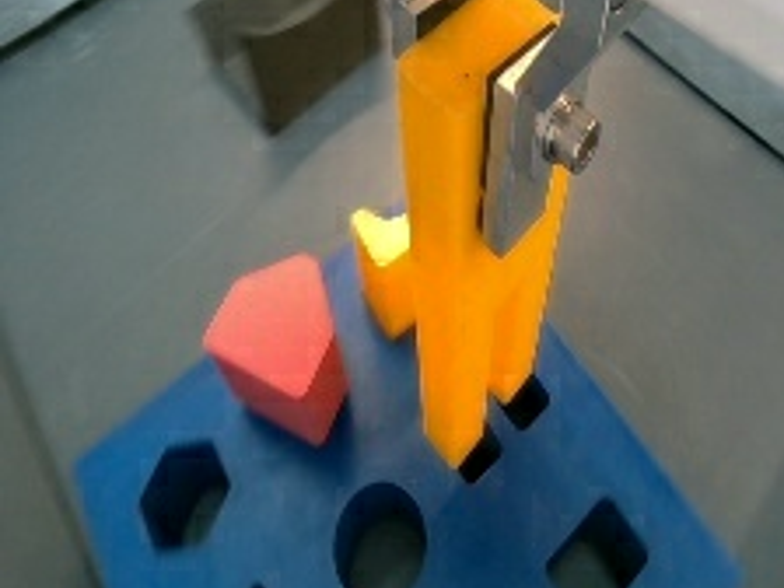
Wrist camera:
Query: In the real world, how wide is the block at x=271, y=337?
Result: Looks like 2.1 inches.
